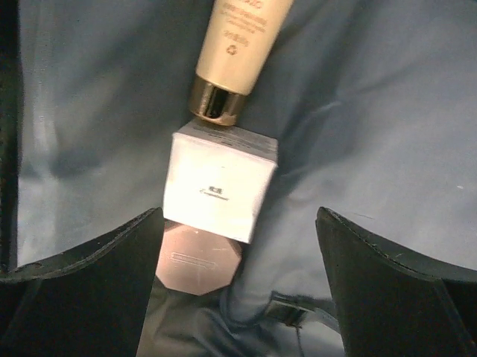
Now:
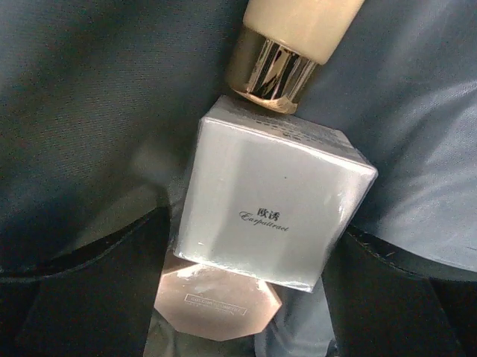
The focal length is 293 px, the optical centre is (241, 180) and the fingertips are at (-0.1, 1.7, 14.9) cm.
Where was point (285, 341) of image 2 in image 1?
[240, 293]
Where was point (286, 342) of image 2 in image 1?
[241, 294]
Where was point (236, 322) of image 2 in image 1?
[209, 276]
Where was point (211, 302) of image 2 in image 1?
[190, 259]
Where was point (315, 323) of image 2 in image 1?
[260, 275]
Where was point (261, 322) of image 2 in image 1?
[227, 275]
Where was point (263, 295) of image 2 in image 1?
[226, 251]
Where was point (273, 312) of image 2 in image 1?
[235, 265]
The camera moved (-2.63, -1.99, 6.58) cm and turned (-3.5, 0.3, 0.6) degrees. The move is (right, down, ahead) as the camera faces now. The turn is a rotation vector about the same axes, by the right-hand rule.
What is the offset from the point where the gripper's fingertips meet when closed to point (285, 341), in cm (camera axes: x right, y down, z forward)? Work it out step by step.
In image 1: (240, 293)
Lens distortion: small
Corrected for the turn = (240, 293) rotated by (3.5, -0.3, -0.6) degrees = (240, 273)
Disparity in y = 273 - 341 = -68 px
Pixels from centre = 273 - 180 = 93 px
Depth = (focal length · move down - pixels from centre · move ahead) / disparity = (293 · (-1.99) - 93 · 6.58) / (-68) = (-583.07 - 611.94) / (-68) = -1195.01 / (-68) = 17.6 cm
Right of the camera = (x - centre x) · depth / focal length = (285 - 241) · 17.6 / 293 = 2.6 cm
Down from the camera = (y - centre y) · depth / focal length = (341 - 180) · 17.6 / 293 = 9.7 cm
Offset = (right, down, depth) - fingertips = (2.6, 9.7, 17.6) - (-0.1, 1.7, 14.9) = (2.7, 8.0, 2.7) cm
Between the fingers? no
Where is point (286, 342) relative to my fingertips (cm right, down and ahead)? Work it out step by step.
In image 1: (241, 294)
Lens distortion: small
Corrected for the turn = (241, 294) rotated by (3.5, -0.3, -0.6) degrees = (241, 274)
Disparity in y = 274 - 342 = -68 px
Pixels from centre = 274 - 180 = 94 px
Depth = (focal length · move down - pixels from centre · move ahead) / disparity = (293 · (-1.99) - 94 · 6.58) / (-68) = (-583.07 - 618.52) / (-68) = -1201.59 / (-68) = 17.7 cm
Right of the camera ≈ 2.7 cm
Down from the camera ≈ 10.0 cm
Offset = (right, down, depth) - fingertips = (2.7, 10.0, 17.7) - (-0.1, 1.7, 14.9) = (2.8, 8.3, 2.8) cm
Between the fingers? no
